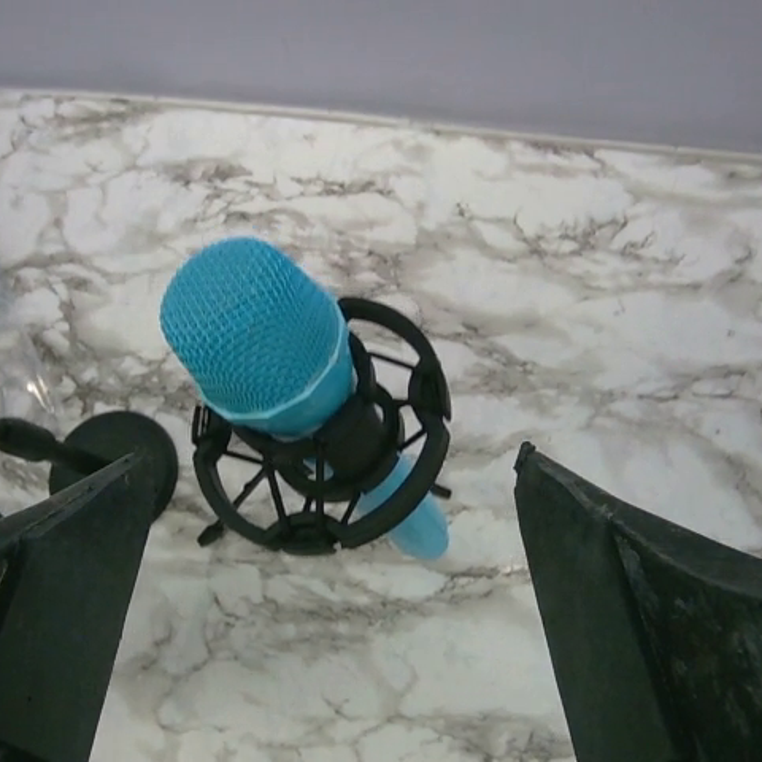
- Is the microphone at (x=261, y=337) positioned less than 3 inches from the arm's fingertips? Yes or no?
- Yes.
